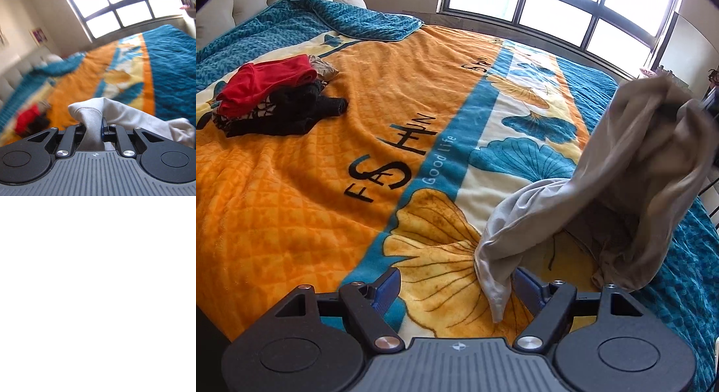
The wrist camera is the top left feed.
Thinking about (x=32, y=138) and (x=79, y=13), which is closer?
(x=32, y=138)

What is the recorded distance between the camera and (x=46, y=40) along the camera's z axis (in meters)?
2.057

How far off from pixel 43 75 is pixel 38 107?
0.801 metres

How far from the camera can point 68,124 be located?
50.3cm

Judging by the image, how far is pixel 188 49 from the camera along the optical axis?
48.3 centimetres

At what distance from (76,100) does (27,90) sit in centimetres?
88.0

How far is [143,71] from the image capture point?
54.9cm

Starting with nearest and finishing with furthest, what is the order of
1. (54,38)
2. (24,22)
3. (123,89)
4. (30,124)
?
(123,89), (30,124), (24,22), (54,38)

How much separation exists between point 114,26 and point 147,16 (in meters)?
0.677

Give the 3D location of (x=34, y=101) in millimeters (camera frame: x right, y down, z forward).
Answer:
(-638, 39, 1004)

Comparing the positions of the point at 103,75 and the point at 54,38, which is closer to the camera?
the point at 103,75

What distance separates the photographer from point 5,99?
1082mm

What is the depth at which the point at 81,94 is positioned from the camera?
681mm

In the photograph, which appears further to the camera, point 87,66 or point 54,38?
point 54,38

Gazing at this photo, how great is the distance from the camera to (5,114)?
87.7cm

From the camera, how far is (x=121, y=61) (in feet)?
2.580

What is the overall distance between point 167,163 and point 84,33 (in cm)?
232.1

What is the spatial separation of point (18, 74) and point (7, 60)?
17.51 inches

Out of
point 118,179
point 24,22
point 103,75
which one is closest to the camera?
point 118,179

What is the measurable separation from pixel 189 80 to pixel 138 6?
6.281 feet

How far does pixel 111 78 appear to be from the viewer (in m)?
0.643

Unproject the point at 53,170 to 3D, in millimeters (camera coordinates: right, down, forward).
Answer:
(-22, 35, 43)

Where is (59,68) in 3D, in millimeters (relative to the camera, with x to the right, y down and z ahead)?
(-494, -381, 1375)
